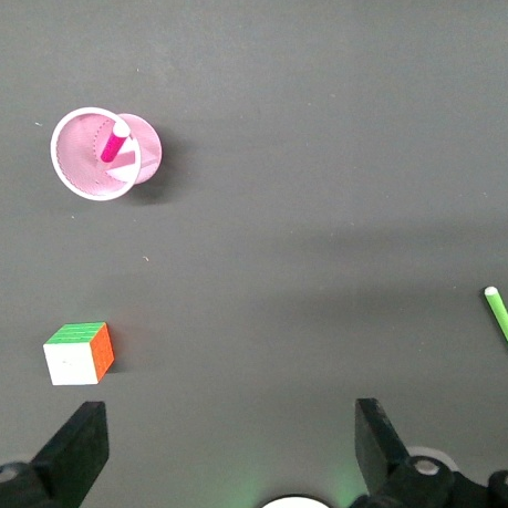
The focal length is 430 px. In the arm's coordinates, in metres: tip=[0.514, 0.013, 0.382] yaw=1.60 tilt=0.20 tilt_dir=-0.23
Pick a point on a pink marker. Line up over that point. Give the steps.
Pink marker: pixel (120, 133)
Where the gripper would land: (267, 229)
Offset right in the image ≈ -0.134 m
Offset up in the image ≈ 0.115 m
Image right, in the arm's axes = (cos(yaw), sin(yaw)) = (cos(1.60), sin(1.60)) = (-0.029, 1.000)
Image up, in the arm's axes = (-sin(yaw), cos(yaw)) = (-1.000, -0.029)
Move = offset right * image right + offset up * image up = -0.134 * (-0.029, 1.000) + 0.115 * (-1.000, -0.029) = (-0.111, -0.137) m
Target = tip + move = (0.514, 0.013) + (-0.111, -0.137) = (0.403, -0.124) m
Length of the move = sqrt((-0.111)^2 + (-0.137)^2) = 0.176 m
Lined up before the move (within 0.02 m)? 0.176 >= 0.02, so no
